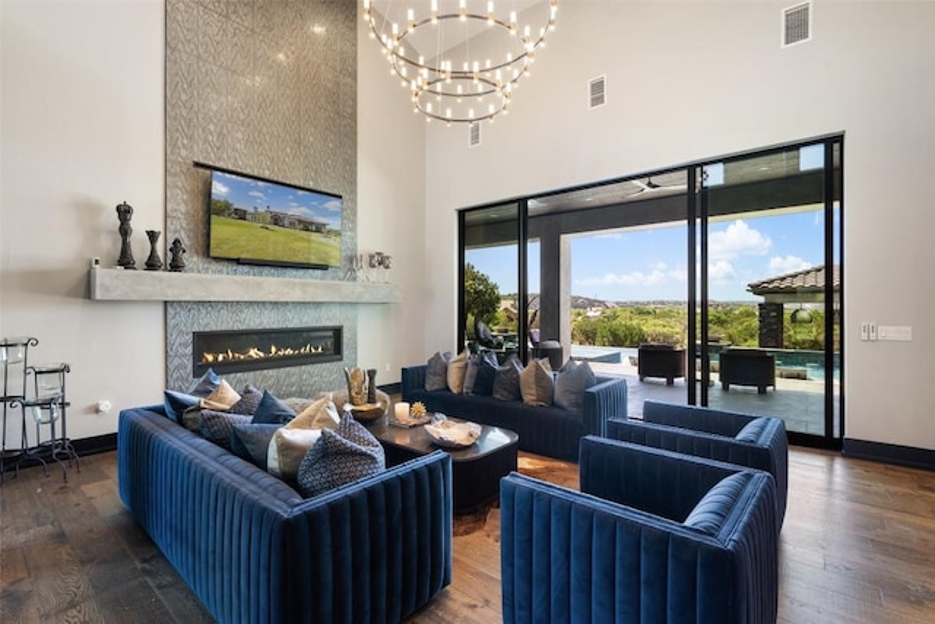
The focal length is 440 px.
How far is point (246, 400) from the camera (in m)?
2.668
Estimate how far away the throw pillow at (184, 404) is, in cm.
262.1
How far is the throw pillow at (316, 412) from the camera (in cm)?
223.6
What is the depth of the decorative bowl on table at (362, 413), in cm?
356.6
